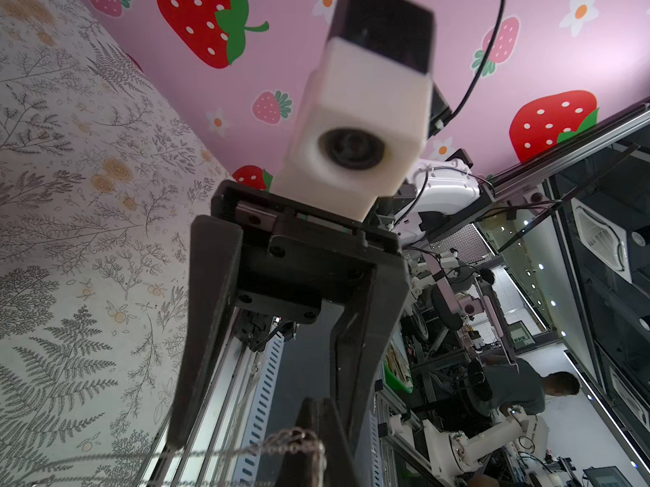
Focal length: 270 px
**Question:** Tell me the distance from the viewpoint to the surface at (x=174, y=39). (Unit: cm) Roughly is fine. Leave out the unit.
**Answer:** 60

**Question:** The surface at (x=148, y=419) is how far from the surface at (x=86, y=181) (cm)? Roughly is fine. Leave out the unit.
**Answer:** 30

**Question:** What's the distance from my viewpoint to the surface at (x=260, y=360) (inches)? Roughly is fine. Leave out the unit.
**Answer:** 18

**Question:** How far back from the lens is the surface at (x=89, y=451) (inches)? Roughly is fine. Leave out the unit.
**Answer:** 10

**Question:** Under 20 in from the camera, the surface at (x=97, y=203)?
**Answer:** Yes.

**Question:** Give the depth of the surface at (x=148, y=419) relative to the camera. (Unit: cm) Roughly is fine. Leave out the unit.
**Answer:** 30

